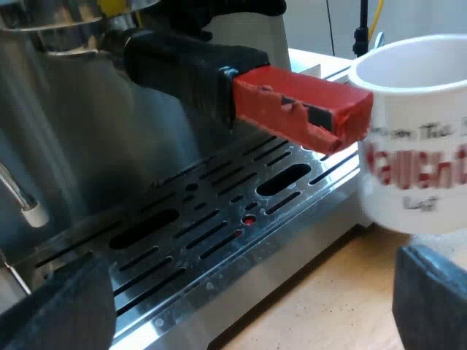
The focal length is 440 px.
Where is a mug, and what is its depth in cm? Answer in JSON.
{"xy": [414, 146], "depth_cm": 25.1}
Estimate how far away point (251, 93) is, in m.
0.151
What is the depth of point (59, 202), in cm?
31.3
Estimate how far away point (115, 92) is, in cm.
31.5
